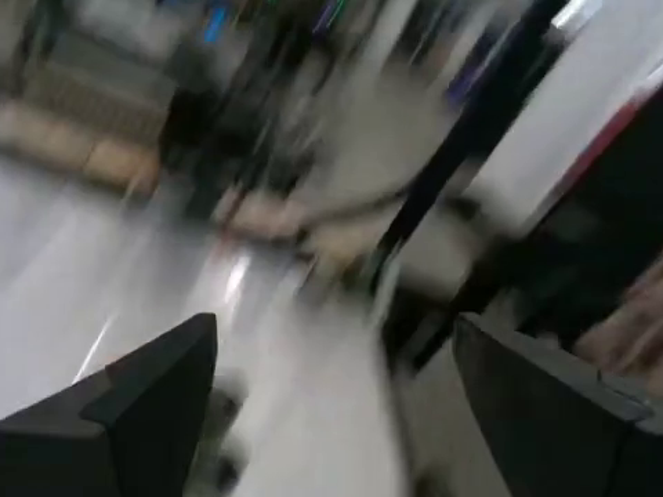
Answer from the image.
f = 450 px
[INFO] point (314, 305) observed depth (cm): 79
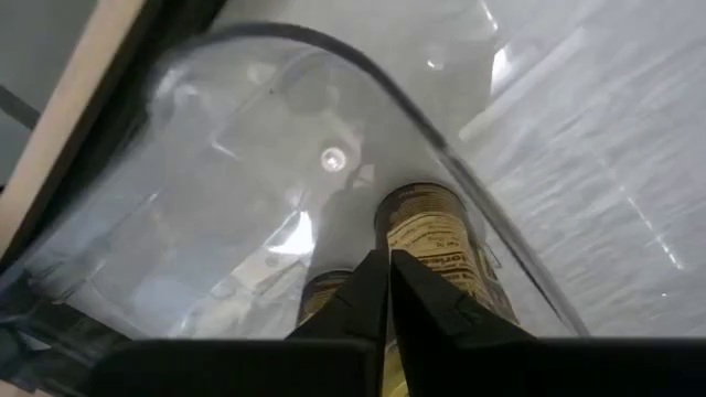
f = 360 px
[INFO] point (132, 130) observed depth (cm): 18
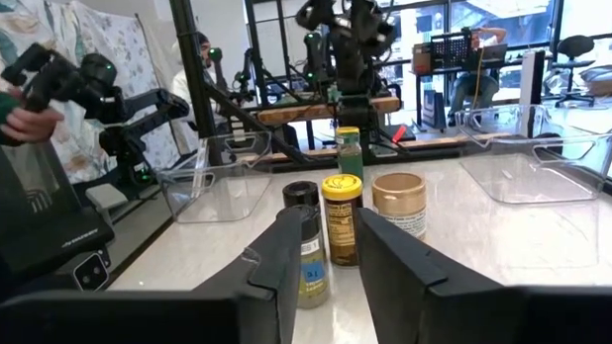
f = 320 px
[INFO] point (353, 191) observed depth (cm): 37
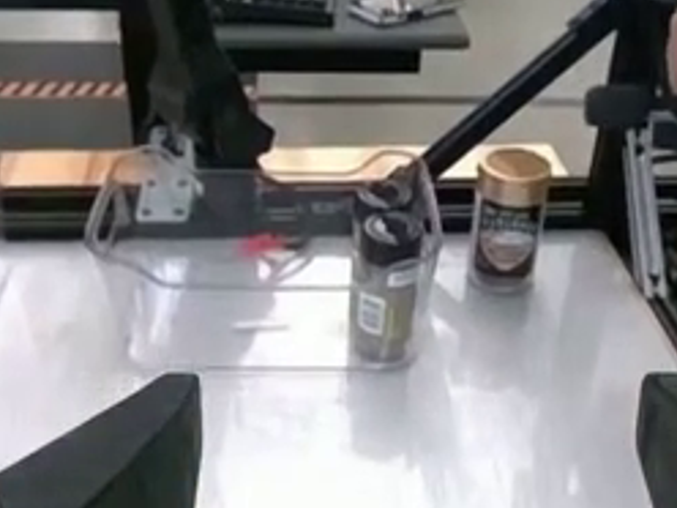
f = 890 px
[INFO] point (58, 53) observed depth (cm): 345
